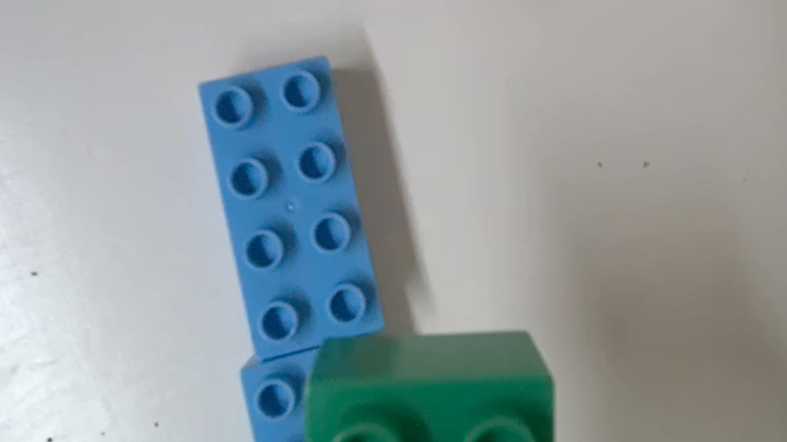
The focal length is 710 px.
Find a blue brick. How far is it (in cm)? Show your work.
Location: (275, 128)
Edges: (228, 222), (357, 195)
Size in pixels = sqrt((357 - 228)^2 + (222 - 195)^2) = 132 px
Physical size ≈ 3.1 cm
Distance from the camera = focal length * physical size / size in pixels = 710 * 3.1 / 132 = 16.7 cm
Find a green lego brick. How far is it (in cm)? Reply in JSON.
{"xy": [431, 414], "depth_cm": 8.1}
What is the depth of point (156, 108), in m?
0.187
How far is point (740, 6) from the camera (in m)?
0.203
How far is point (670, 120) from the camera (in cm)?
20.0
